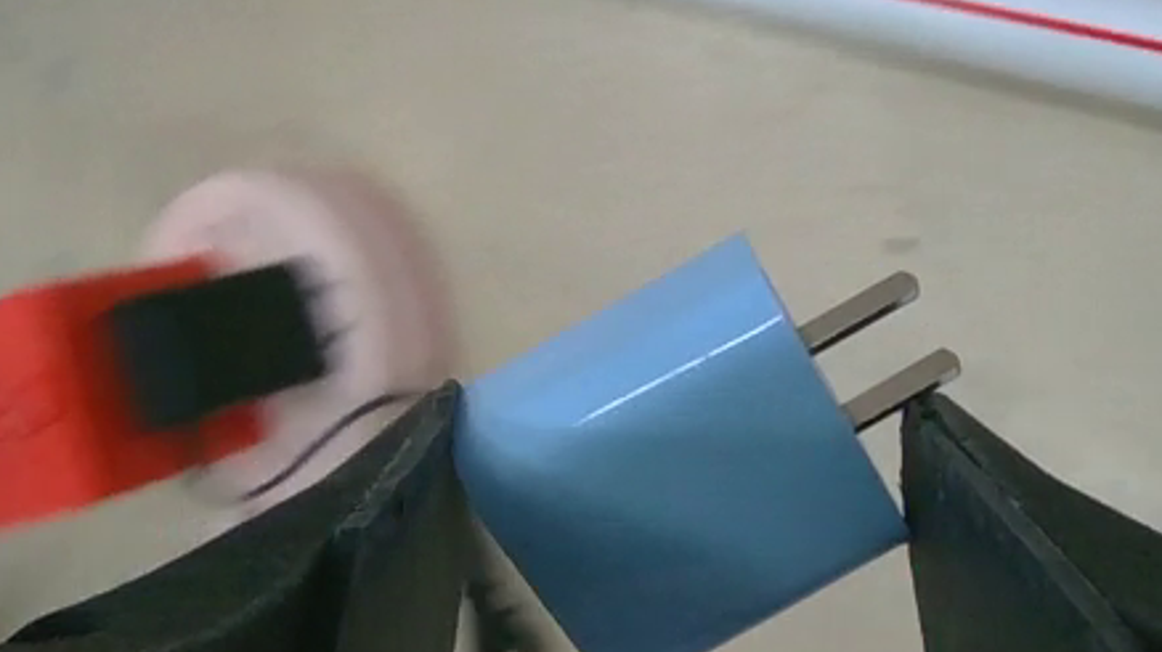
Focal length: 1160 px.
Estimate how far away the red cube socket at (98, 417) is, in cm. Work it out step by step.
Real size ≈ 5.6 cm
Opposite edges: (55, 284), (123, 491)
Size in the image = √((123 - 55)² + (491 - 284)²) = 218 px
Depth = focal length · real size / size in the image = 1160 · 5.6 / 218 = 29.8 cm
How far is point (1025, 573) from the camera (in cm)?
8.3
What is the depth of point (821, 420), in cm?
12.2
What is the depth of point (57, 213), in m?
0.430
